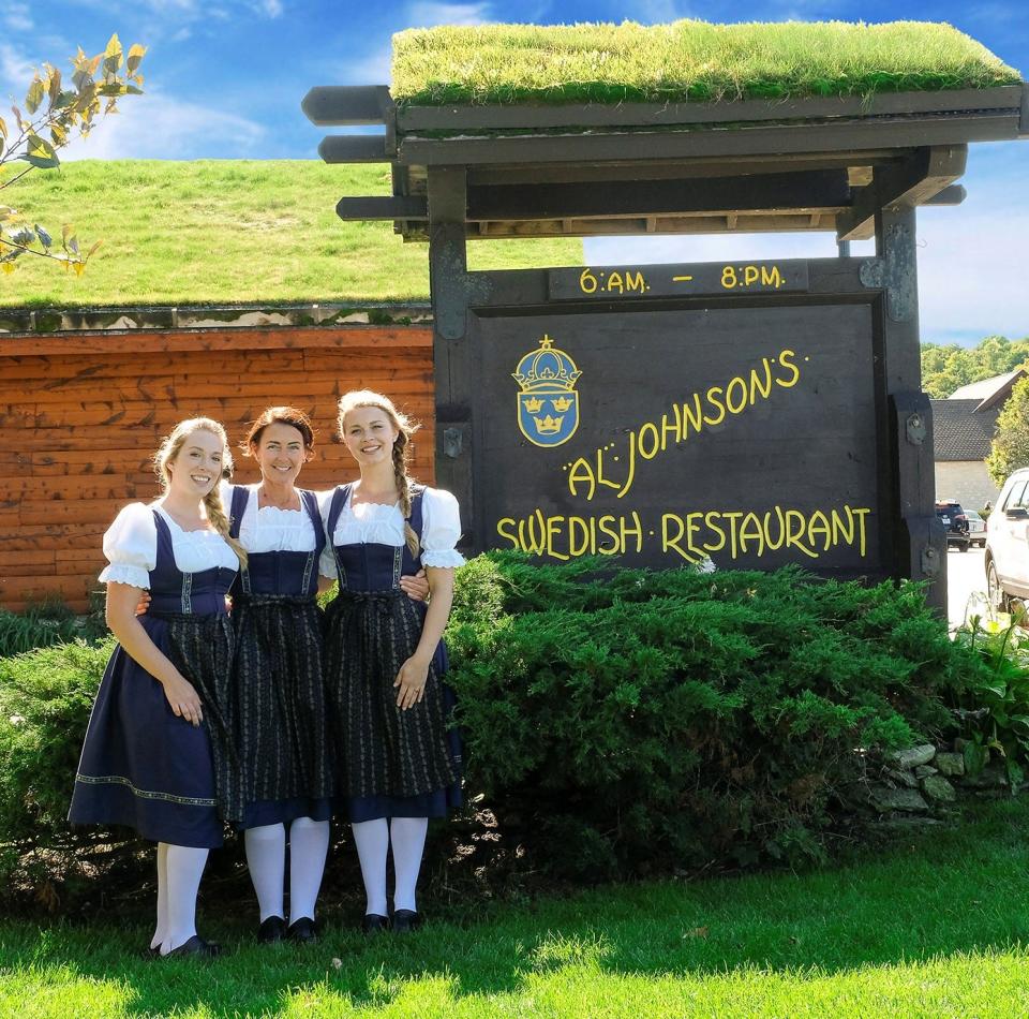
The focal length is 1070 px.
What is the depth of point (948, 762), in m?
4.609
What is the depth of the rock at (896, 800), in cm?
446.1
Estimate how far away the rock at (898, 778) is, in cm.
453.9
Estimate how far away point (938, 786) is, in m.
4.516
